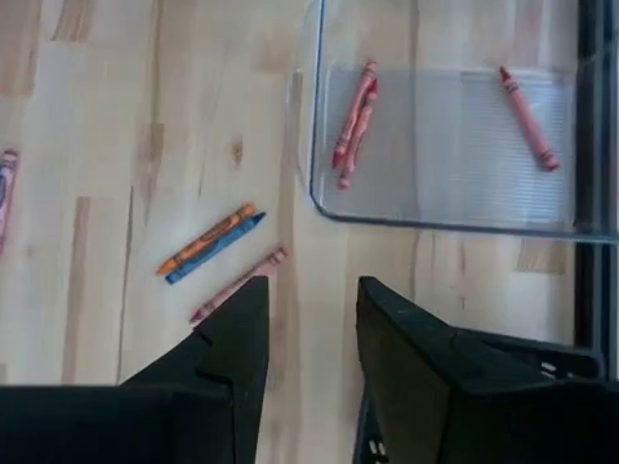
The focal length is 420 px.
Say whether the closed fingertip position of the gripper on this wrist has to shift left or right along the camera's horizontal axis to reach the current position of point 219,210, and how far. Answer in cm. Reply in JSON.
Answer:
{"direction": "left", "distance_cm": 7.5}

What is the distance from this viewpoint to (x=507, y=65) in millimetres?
356

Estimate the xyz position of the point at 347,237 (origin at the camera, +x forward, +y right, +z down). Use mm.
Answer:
(338, 29, 5)

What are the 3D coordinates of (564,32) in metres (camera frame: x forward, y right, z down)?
(0.361, 0.212, -0.167)

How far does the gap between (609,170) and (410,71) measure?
17.3 centimetres

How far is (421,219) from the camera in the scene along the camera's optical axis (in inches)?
13.51

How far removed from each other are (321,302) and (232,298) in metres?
0.249

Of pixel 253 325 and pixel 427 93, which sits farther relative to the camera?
pixel 427 93

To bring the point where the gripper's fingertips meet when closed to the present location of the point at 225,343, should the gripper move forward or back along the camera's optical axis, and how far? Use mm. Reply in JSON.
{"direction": "back", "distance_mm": 41}

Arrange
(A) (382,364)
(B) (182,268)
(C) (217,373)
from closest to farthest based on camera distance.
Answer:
(C) (217,373), (A) (382,364), (B) (182,268)

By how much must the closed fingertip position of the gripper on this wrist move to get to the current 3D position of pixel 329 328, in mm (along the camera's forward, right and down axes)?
(223, 12, 58)

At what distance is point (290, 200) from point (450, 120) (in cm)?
14.7

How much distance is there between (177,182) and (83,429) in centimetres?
31.5

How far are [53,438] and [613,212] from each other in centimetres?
40.0

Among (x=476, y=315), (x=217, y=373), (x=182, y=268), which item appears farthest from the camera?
(x=476, y=315)

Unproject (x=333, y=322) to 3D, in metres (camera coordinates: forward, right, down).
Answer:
(0.333, 0.018, 0.072)

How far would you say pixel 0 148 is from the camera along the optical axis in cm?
32.0

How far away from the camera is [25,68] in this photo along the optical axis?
12.78 inches

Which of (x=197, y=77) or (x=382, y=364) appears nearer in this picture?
(x=382, y=364)

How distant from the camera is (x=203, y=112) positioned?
33.4cm

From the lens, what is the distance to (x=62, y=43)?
32.8 centimetres

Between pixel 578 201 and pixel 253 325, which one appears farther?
pixel 578 201

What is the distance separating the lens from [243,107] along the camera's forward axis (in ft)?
1.106

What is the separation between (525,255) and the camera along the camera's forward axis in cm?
34.8

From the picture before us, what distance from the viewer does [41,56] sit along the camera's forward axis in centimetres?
32.6

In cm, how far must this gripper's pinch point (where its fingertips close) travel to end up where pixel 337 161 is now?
24.1

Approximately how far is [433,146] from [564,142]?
0.349 ft
